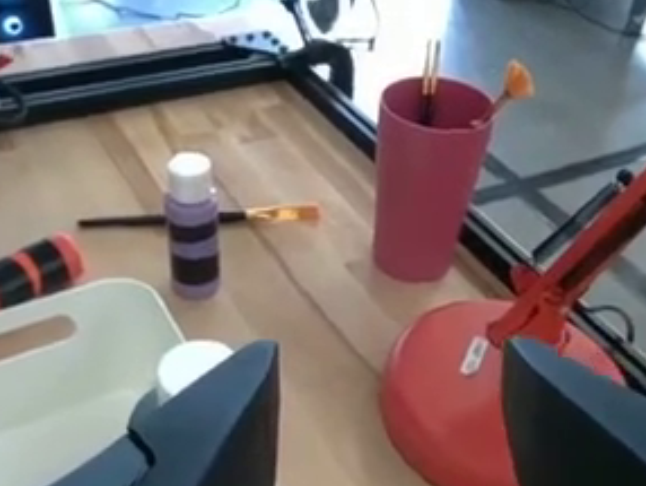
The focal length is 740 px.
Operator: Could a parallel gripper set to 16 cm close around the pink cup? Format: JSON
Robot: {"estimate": true}
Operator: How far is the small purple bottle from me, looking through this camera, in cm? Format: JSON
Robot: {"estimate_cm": 46.0}
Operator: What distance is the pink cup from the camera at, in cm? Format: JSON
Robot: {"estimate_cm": 46.8}
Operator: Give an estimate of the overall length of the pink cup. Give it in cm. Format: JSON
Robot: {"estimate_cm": 13.5}
